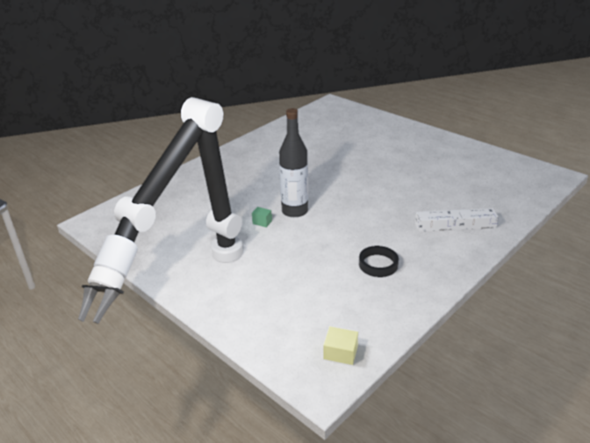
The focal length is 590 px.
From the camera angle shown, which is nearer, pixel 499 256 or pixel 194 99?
pixel 194 99

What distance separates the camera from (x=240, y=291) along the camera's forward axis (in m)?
1.381

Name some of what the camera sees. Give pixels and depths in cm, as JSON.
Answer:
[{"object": "block", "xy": [341, 345], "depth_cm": 117.9}, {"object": "bottle", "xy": [293, 170], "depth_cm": 154.2}]

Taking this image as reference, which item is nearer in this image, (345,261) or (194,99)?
(194,99)

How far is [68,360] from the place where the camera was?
7.568ft

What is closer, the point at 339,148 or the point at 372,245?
the point at 372,245

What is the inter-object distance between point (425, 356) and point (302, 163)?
3.686 ft

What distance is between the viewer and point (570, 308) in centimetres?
250.5

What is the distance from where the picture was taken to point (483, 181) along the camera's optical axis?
1.760 meters

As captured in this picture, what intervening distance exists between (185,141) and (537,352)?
1717mm

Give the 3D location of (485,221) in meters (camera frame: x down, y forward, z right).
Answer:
(0.001, 1.553, 0.491)

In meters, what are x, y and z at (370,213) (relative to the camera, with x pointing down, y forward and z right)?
(-0.023, 1.638, 0.206)

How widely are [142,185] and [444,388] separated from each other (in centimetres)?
144.3

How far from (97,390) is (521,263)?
6.305 feet

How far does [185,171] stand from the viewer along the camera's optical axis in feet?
6.081

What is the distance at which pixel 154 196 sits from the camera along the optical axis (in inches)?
49.13

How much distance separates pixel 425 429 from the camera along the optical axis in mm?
2034

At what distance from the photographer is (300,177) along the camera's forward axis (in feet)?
5.116
